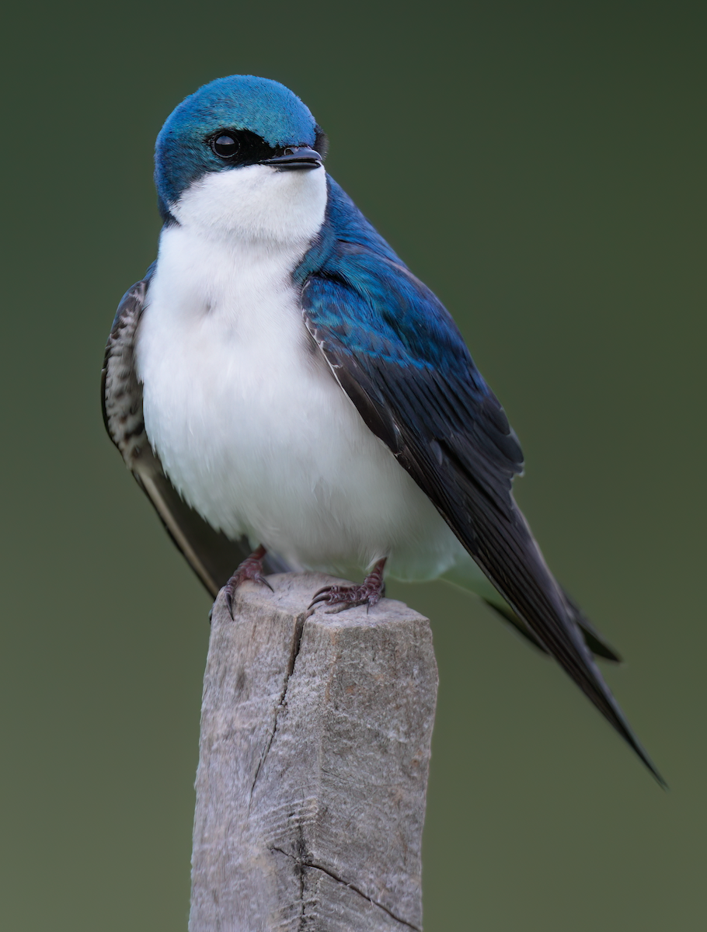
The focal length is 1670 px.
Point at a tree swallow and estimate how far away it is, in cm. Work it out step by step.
Location: (315, 388)
Endpoints: (158, 137), (656, 774)
Apparent span = sqrt((656 - 158)**2 + (774 - 137)**2) = 809 px
True span ~ 13.0 cm
Distance = focal length * true span / apparent span = 1670 * 13.0 / 809 = 26.8 cm
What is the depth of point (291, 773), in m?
0.225
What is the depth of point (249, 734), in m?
0.231
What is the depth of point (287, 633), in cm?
23.3
